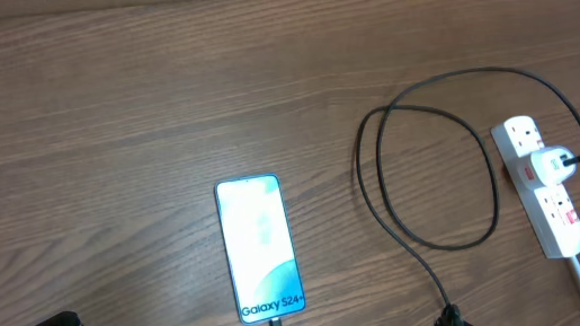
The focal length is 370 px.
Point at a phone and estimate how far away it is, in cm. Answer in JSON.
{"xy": [251, 204], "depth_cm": 41.5}
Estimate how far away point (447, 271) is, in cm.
47.1
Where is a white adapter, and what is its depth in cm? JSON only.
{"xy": [538, 170], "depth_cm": 47.8}
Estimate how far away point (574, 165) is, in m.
0.481
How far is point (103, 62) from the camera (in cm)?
41.6
